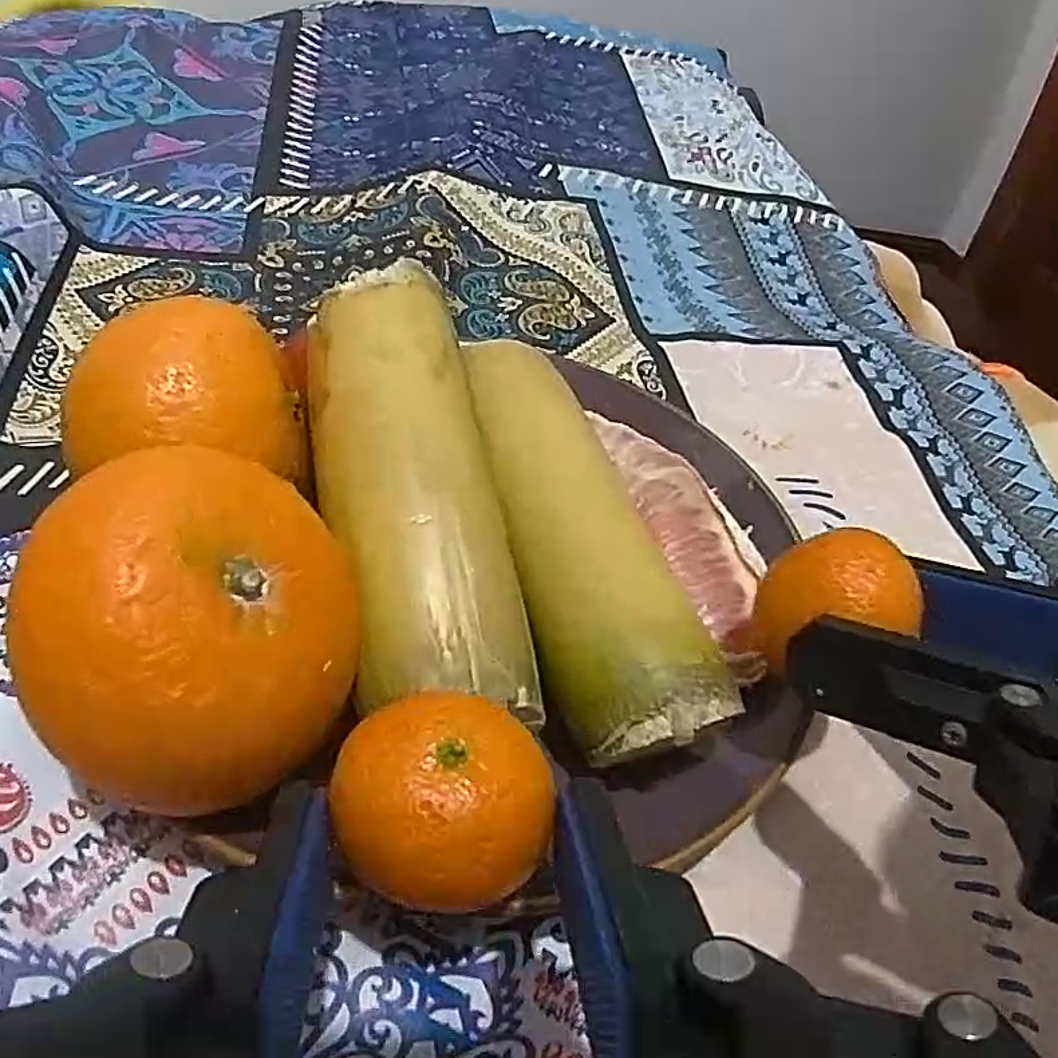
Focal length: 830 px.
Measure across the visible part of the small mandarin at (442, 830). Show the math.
Physical size: about 3.4 cm
Edge pixels: (442, 690), (442, 914)
Size in pixels = 914 - 690 = 224 px
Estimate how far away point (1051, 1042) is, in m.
0.146
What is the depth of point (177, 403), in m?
0.158
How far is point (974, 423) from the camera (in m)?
0.304
